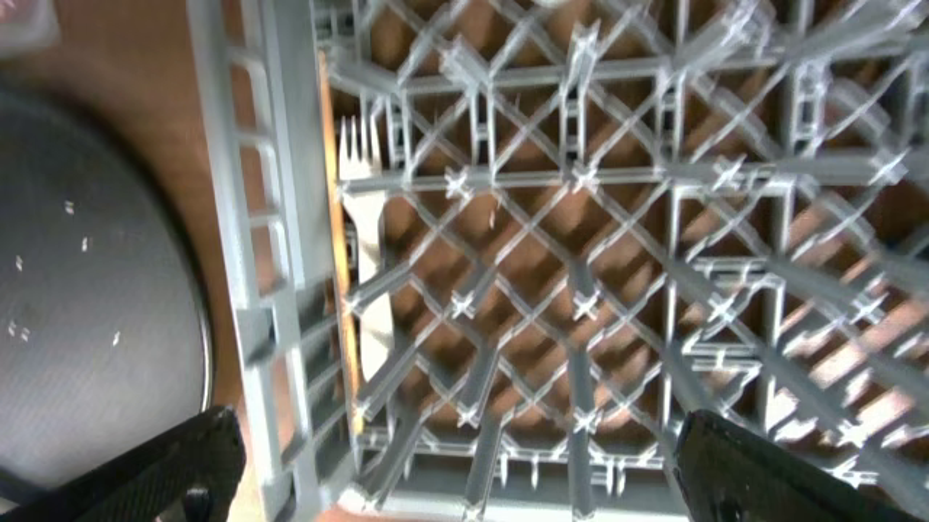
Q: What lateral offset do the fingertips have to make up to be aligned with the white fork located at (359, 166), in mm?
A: 60 mm to the left.
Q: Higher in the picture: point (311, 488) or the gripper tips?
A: The gripper tips.
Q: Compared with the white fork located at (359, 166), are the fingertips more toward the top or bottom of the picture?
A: Bottom.
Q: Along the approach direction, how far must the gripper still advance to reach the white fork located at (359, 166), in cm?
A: 20.2 cm.
